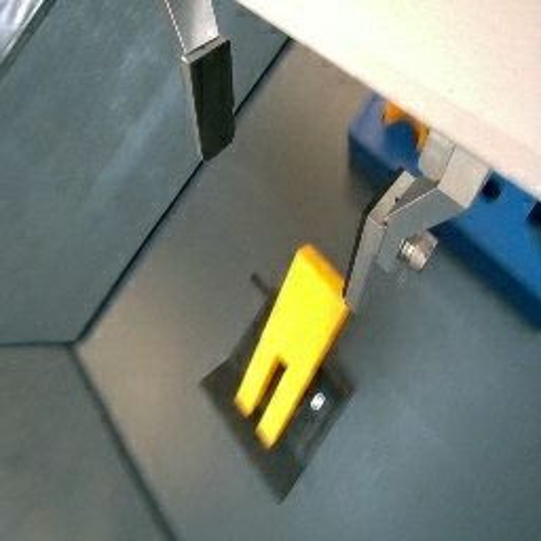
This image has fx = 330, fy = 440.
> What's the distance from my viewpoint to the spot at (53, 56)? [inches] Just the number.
14.6
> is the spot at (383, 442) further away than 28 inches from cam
no
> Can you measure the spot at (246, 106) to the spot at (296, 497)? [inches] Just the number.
14.2
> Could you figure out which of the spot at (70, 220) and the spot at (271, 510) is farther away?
spot at (70, 220)
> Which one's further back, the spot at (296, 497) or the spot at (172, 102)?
spot at (172, 102)
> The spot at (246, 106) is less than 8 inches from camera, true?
no
